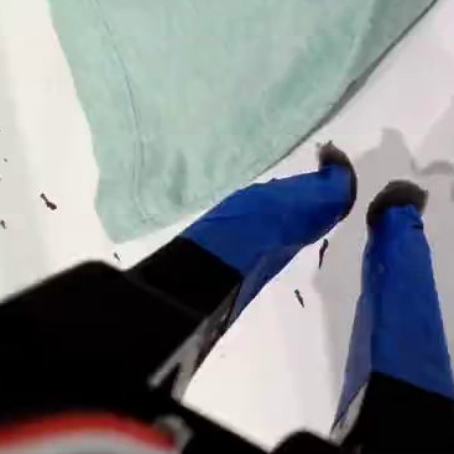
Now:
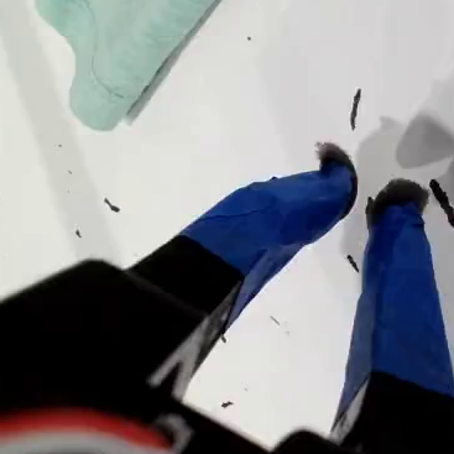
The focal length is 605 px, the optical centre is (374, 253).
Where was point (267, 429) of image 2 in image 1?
hidden
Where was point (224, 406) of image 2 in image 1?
hidden
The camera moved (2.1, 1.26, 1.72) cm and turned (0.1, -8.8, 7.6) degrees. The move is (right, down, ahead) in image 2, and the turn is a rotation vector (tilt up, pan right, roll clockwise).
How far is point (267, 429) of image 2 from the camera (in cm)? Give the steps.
Match in image 1: hidden, so can't triangulate
Depth: about 25.0 cm
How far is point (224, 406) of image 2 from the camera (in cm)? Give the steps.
Match in image 1: hidden, so can't triangulate
Depth: about 26.5 cm
